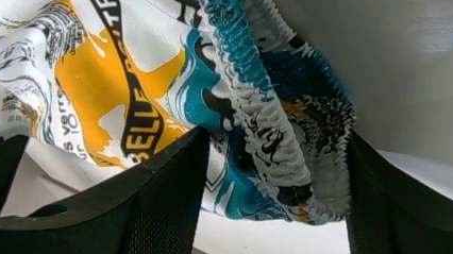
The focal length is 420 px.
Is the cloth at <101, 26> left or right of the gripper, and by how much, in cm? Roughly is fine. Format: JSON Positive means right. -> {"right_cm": -7}
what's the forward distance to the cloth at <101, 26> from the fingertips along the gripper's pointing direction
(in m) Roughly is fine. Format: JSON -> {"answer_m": 0.04}
